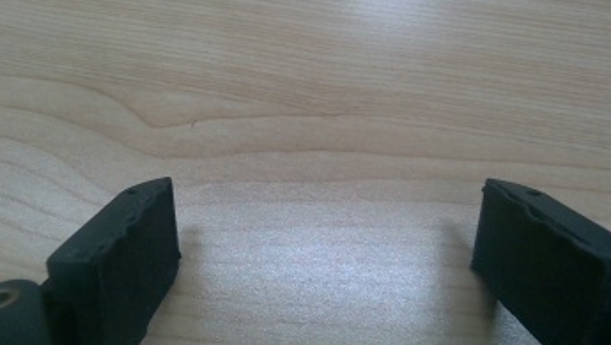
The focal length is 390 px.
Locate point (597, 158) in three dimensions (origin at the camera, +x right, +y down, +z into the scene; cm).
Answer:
(9.1, -0.4, 12.3)

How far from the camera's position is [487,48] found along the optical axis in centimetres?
14.3

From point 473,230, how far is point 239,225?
0.217 feet

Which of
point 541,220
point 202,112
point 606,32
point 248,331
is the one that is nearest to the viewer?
point 541,220

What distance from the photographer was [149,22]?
146mm

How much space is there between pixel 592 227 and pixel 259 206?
0.076 m

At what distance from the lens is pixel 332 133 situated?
0.124m

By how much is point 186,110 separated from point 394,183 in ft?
0.231

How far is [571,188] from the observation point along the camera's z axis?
0.385ft

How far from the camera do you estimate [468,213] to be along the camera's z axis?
11.2 cm

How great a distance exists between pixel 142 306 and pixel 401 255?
0.066 metres

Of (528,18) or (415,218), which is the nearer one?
(415,218)

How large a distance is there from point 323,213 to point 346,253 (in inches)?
0.53

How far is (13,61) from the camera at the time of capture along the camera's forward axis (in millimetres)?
135

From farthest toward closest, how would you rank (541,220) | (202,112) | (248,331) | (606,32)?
(606,32)
(202,112)
(248,331)
(541,220)

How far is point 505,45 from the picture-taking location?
145 millimetres

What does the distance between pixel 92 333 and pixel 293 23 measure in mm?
123

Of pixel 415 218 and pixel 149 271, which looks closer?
pixel 149 271

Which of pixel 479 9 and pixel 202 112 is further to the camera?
pixel 479 9

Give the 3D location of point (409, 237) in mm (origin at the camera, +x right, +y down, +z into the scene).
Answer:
(29, 18, 108)

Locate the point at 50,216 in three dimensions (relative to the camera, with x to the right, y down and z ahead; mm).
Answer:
(-73, 13, 106)

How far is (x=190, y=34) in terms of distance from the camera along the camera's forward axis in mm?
144

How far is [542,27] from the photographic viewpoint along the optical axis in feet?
0.491
